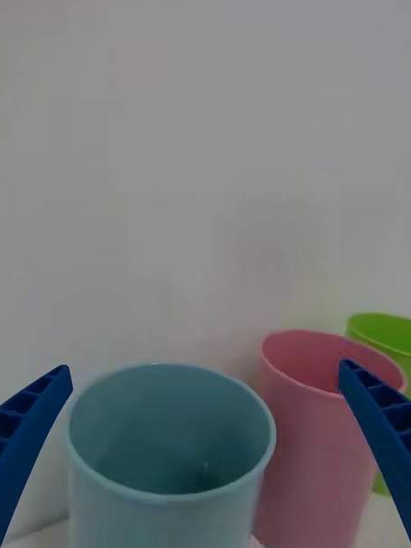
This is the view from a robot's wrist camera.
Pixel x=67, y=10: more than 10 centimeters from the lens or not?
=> yes
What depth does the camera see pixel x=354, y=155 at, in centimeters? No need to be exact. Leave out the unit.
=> 53
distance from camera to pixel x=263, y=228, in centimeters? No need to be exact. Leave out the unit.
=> 47
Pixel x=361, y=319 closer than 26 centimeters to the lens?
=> no
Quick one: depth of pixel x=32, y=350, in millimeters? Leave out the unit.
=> 350
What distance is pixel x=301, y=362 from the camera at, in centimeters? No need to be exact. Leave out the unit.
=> 49
